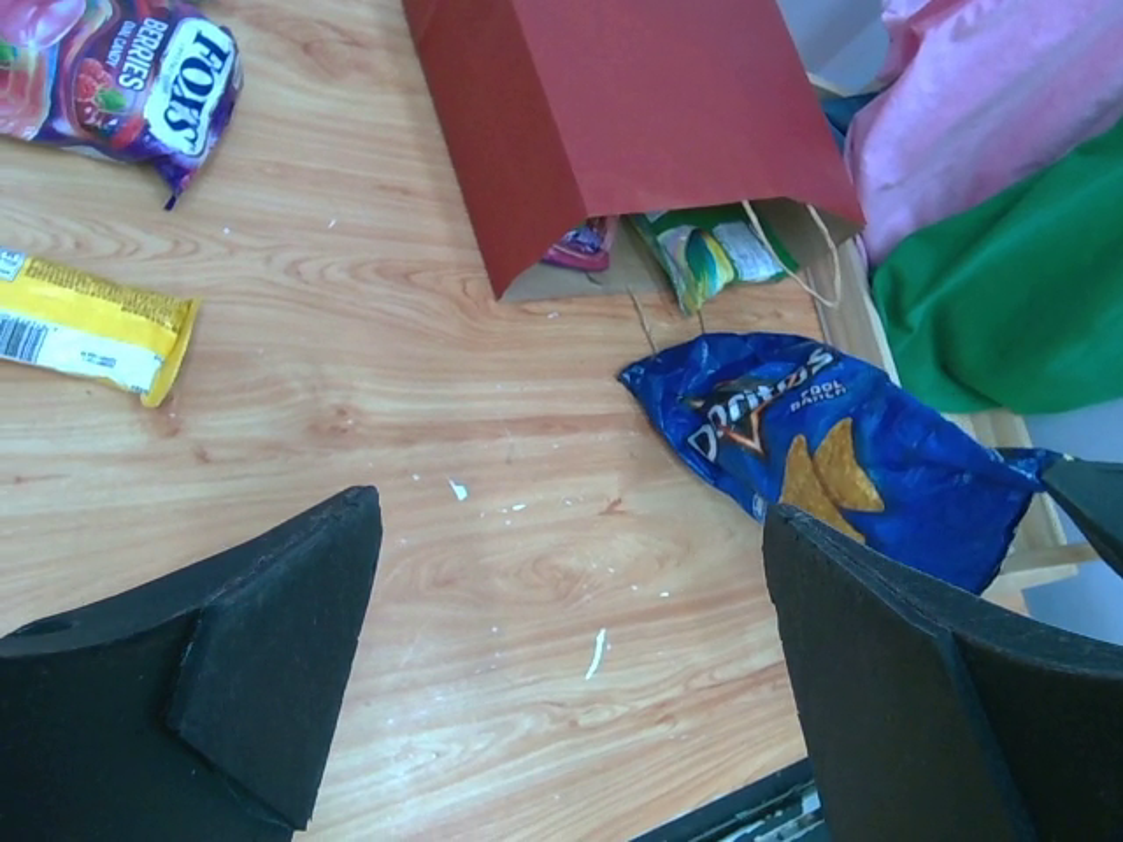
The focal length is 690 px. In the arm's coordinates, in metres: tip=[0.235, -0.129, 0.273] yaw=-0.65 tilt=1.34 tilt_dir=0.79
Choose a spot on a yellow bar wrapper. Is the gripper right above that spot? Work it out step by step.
Yellow bar wrapper: at (76, 323)
Going straight down, the gripper lands at: (316, 639)
Gap right in the picture ≈ -0.143 m
Gap up in the picture ≈ 0.131 m
Picture right, in the arm's axes = (cos(yaw), sin(yaw)) = (cos(-0.65), sin(-0.65)) = (0.796, -0.605)
Picture up, in the arm's axes = (-sin(yaw), cos(yaw)) = (0.605, 0.796)
Move = gap right × picture right + gap up × picture up = -0.143 × (0.796, -0.605) + 0.131 × (0.605, 0.796) = (-0.035, 0.191) m
Goal = tip + move = (0.235, -0.129) + (-0.035, 0.191) = (0.200, 0.062) m
Distance to move = √((-0.035)² + 0.191²) = 0.194 m
Lined up (within 0.02 m)? 0.194 ≥ 0.02, so no
